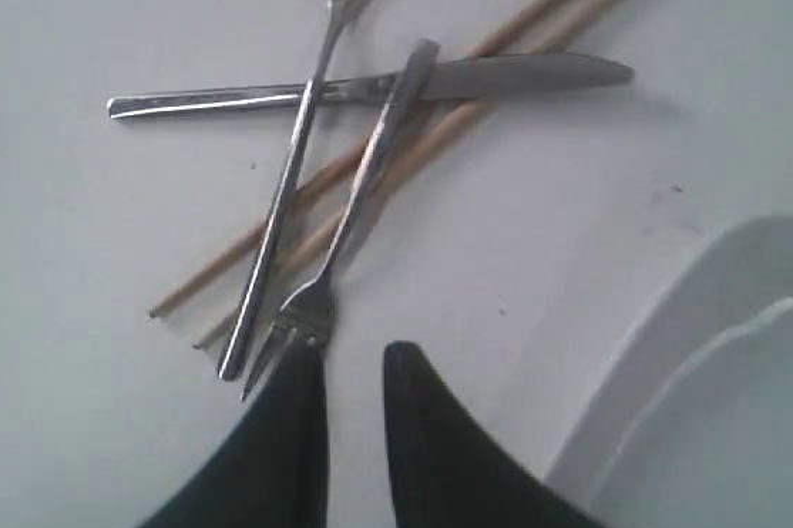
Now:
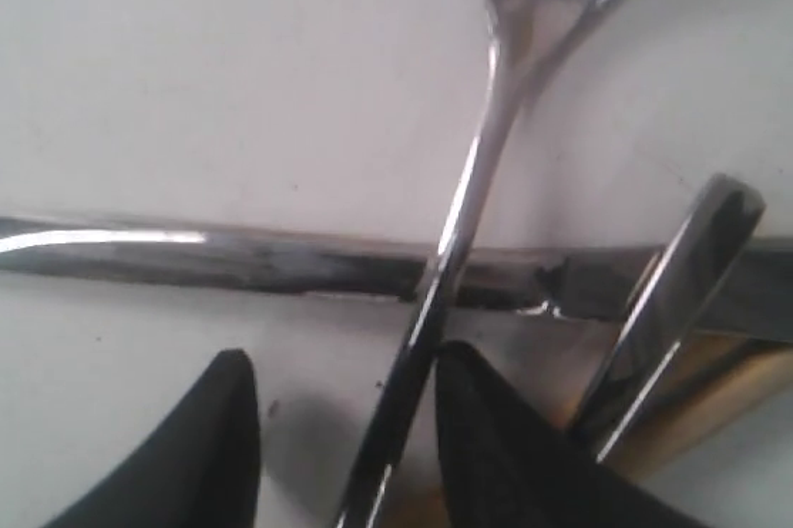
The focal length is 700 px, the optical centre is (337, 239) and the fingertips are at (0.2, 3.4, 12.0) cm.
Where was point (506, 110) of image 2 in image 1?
[336, 27]
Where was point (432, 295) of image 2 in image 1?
[306, 101]
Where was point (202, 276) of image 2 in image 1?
[219, 108]
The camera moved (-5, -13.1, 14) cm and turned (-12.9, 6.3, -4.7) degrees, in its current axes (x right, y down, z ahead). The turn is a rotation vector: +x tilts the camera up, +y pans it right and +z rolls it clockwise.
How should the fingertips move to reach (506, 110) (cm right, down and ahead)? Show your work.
Match in image 1: (336, 27)
Lens distortion: small
Without the rotation = (336, 27) rotated by (12.9, -6.3, 4.7) degrees = (281, -165)
Disparity in y = -165 - 110 = -275 px
Pixels from centre = -165 - 239 = -404 px
Depth = (focal length · move down - pixels from centre · move ahead) / disparity = (700 · (-13.1) - (-404) · 14) / (-275) = (-9170 - (-5656)) / (-275) = -3514 / (-275) = 12.8 cm
Right of the camera = (x - centre x) · depth / focal length = (506 - 337) · 12.8 / 700 = 3.1 cm
Down from the camera = (y - centre y) · depth / focal length = (110 - 239) · 12.8 / 700 = -2.4 cm
Offset = (right, down, depth) - fingertips = (3.1, -2.4, 12.8) - (0.2, 3.4, 12.0) = (2.9, -5.8, 0.8) cm
Would the fingertips close on that exact spot? no
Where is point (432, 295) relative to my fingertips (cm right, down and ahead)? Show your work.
Match in image 1: (306, 101)
Lens distortion: small
Without the rotation = (306, 101) rotated by (12.9, -6.3, 4.7) degrees = (242, -82)
Disparity in y = -82 - 295 = -377 px
Pixels from centre = -82 - 239 = -321 px
Depth = (focal length · move down - pixels from centre · move ahead) / disparity = (700 · (-13.1) - (-321) · 14) / (-377) = (-9170 - (-4494)) / (-377) = -4676 / (-377) = 12.4 cm
Right of the camera = (x - centre x) · depth / focal length = (432 - 337) · 12.4 / 700 = 1.7 cm
Down from the camera = (y - centre y) · depth / focal length = (295 - 239) · 12.4 / 700 = 1.0 cm
Offset = (right, down, depth) - fingertips = (1.7, 1.0, 12.4) - (0.2, 3.4, 12.0) = (1.5, -2.4, 0.4) cm
Would the fingertips close on that exact spot? no
